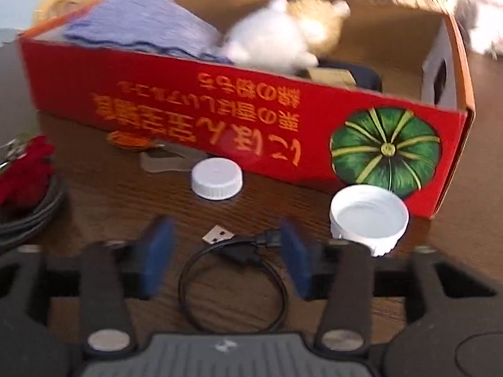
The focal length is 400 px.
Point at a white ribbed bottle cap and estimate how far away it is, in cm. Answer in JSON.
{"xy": [368, 217], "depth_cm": 18.9}
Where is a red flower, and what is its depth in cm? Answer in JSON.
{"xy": [12, 199], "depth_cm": 19.6}
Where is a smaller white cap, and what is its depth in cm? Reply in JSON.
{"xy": [216, 179], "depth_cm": 22.9}
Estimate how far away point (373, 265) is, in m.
0.085
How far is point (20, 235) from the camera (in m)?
0.189
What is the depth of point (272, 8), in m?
0.250
